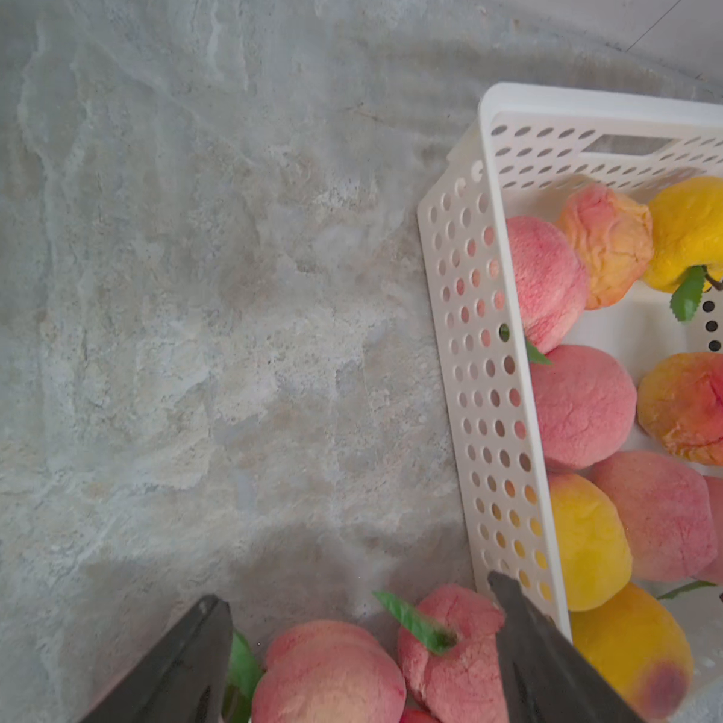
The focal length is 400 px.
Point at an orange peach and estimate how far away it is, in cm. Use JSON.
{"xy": [605, 224], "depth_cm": 23.9}
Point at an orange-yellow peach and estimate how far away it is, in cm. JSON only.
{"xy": [702, 413], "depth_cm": 25.7}
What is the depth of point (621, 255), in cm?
24.5
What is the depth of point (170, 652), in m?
0.073
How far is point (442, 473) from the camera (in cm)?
25.0
